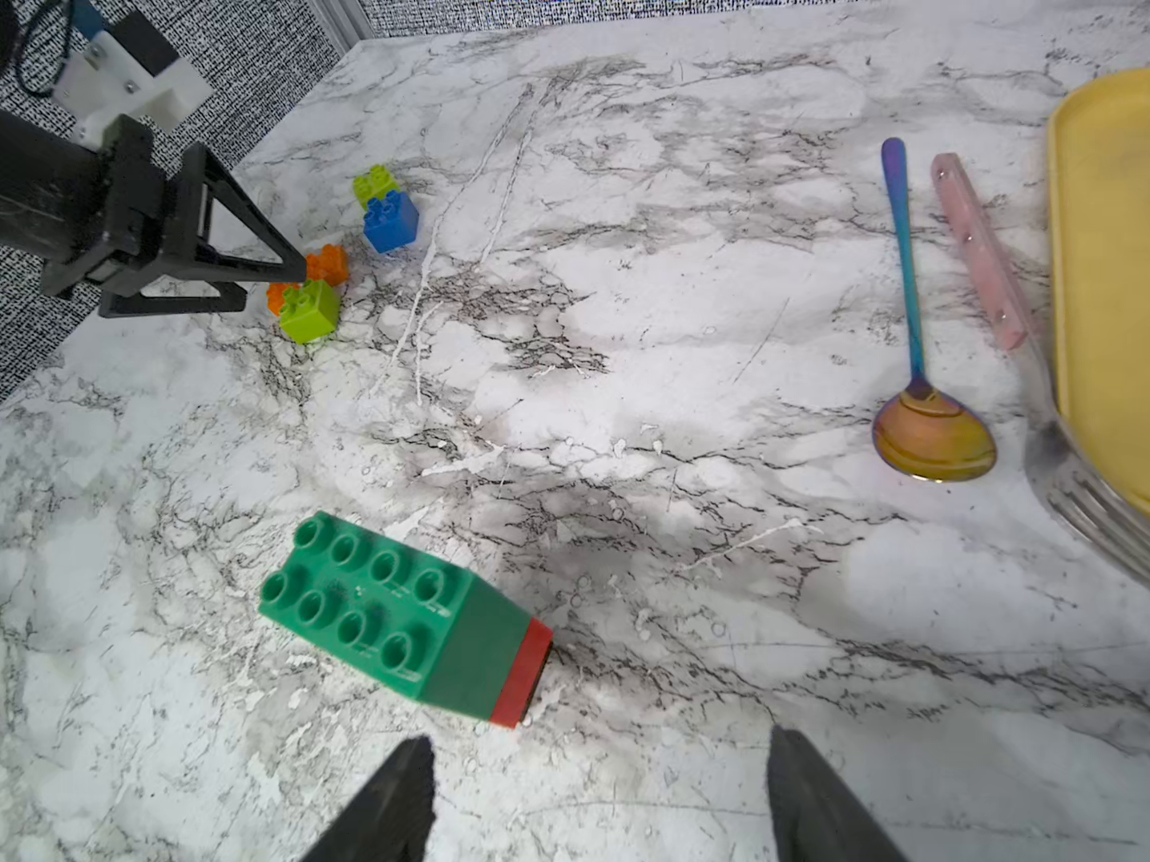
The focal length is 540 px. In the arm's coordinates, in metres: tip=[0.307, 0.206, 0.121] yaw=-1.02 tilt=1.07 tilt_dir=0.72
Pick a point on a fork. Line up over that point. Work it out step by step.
Fork: at (1076, 465)
Spot straight below the gripper: (695, 808)
Gap right in the image ≈ 0.140 m
Gap up in the image ≈ 0.091 m
Image right, in the arm's axes = (cos(yaw), sin(yaw)) = (cos(-1.02), sin(-1.02)) = (0.523, -0.852)
Image up, in the arm's axes = (-sin(yaw), cos(yaw)) = (0.852, 0.523)
Move = gap right × image right + gap up × image up = 0.140 × (0.523, -0.852) + 0.091 × (0.852, 0.523) = (0.151, -0.072) m
Target = tip + move = (0.307, 0.206) + (0.151, -0.072) = (0.458, 0.134) m
Distance to move = √(0.151² + (-0.072)²) = 0.167 m
Already lined up (within 0.02 m)? 0.167 ≥ 0.02, so no
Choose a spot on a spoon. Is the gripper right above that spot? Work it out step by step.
Spoon: at (930, 434)
Spot straight below the gripper: (695, 808)
Gap right in the image ≈ 0.102 m
Gap up in the image ≈ 0.112 m
Image right, in the arm's axes = (cos(yaw), sin(yaw)) = (cos(-1.02), sin(-1.02)) = (0.523, -0.852)
Image up, in the arm's axes = (-sin(yaw), cos(yaw)) = (0.852, 0.523)
Move = gap right × image right + gap up × image up = 0.102 × (0.523, -0.852) + 0.112 × (0.852, 0.523) = (0.149, -0.028) m
Target = tip + move = (0.307, 0.206) + (0.149, -0.028) = (0.456, 0.178) m
Distance to move = √(0.149² + (-0.028)²) = 0.152 m
Lined up (within 0.02 m)? 0.152 ≥ 0.02, so no
